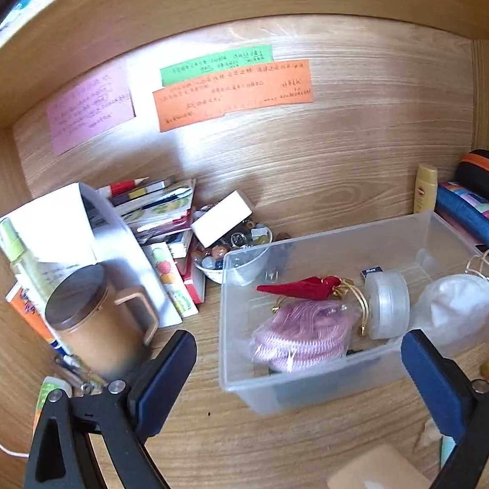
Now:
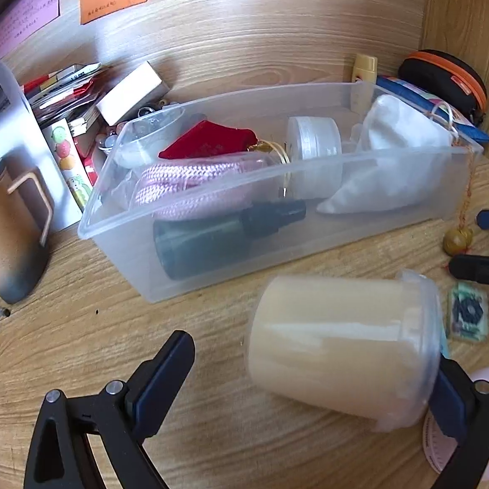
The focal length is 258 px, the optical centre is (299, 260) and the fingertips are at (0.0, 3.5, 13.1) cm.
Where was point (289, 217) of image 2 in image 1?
[369, 363]
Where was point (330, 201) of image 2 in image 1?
[398, 343]
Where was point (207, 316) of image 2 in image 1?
[304, 427]
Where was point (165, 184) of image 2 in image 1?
[282, 351]
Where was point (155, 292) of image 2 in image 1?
[265, 409]
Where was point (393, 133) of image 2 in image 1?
[449, 308]
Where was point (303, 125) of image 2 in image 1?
[379, 283]
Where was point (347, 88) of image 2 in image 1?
[413, 220]
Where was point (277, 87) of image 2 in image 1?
[354, 228]
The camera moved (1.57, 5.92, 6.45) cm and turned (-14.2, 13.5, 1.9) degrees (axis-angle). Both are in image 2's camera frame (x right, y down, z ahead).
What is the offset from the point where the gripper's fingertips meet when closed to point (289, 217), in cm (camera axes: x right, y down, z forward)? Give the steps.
Same point in image 1: (369, 363)
Lens distortion: too large to triangulate
Estimated depth ~ 13.6 cm
Right of the camera = (x - centre x) * depth / focal length = (289 - 299) * 13.6 / 258 = -0.5 cm
Down from the camera = (y - centre y) * depth / focal length = (217 - 260) * 13.6 / 258 = -2.3 cm
Offset = (right, down, depth) - fingertips = (-0.5, -2.3, 13.6) - (0.0, 3.5, 13.1) = (-0.5, -5.8, 0.5) cm
Between the fingers? no
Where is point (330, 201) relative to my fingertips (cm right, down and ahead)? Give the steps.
Same point in image 1: (398, 343)
Lens distortion: too large to triangulate
Estimated depth ~ 13.8 cm
Right of the camera = (x - centre x) * depth / focal length = (330 - 299) * 13.8 / 258 = 1.7 cm
Down from the camera = (y - centre y) * depth / focal length = (201 - 260) * 13.8 / 258 = -3.2 cm
Offset = (right, down, depth) - fingertips = (1.7, -3.2, 13.8) - (0.0, 3.5, 13.1) = (1.7, -6.7, 0.7) cm
Between the fingers? no
